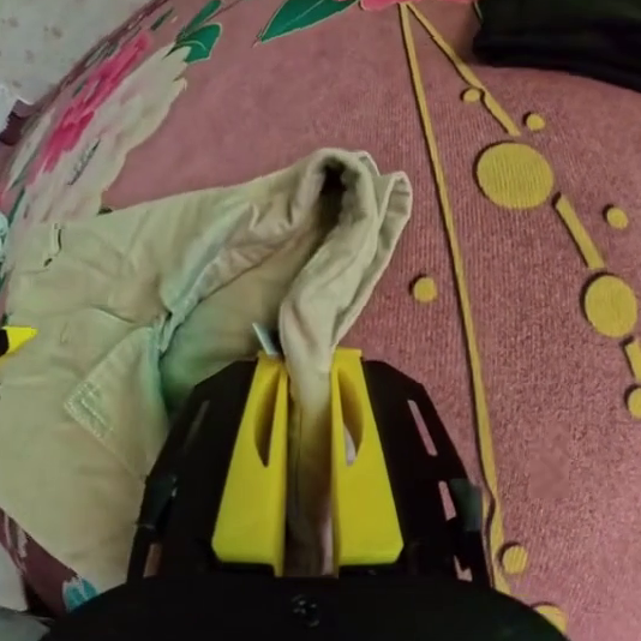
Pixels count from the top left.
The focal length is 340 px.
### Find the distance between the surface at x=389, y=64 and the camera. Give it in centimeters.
28.8

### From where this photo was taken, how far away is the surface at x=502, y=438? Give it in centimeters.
16.5

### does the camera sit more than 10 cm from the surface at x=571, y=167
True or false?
true

